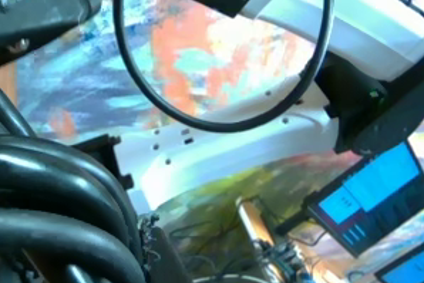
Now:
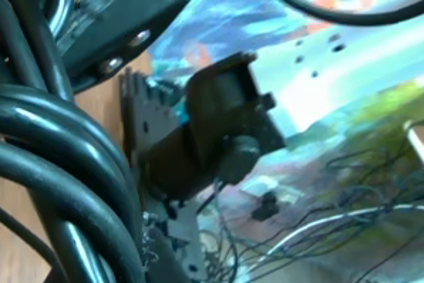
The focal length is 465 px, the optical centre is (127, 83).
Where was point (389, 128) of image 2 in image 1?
[224, 203]
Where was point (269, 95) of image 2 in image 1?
[129, 177]
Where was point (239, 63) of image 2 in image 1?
[105, 144]
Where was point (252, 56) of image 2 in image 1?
[117, 139]
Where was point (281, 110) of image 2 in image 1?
[138, 191]
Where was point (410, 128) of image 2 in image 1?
[241, 204]
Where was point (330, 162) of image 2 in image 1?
[173, 232]
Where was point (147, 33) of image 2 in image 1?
moved
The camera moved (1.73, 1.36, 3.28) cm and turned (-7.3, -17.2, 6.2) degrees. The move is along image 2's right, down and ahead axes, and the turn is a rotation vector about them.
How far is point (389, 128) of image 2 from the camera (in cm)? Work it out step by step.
Match in image 1: (224, 203)
Lens distortion: small
With the camera's turn undone = (224, 203) rotated by (7.3, 17.2, -6.2) degrees = (391, 132)
Parallax in y = 132 - 128 = 4 px, too small to triangulate
Depth by eye: about 137.0 cm
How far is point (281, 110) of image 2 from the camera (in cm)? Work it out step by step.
Match in image 1: (138, 191)
Lens distortion: small
With the camera's turn undone = (138, 191) rotated by (7.3, 17.2, -6.2) degrees = (290, 124)
Parallax in y = 124 - 110 = 14 px
Pixels from centre = 124 - 83 = 41 px
Depth = (focal length * move down - pixels from centre * move ahead) / parallax = (465 * 1.36 - 41 * 3.28) / 14 = (632.4 - 134.48) / 14 = 497.92 / 14 = 35.6 cm
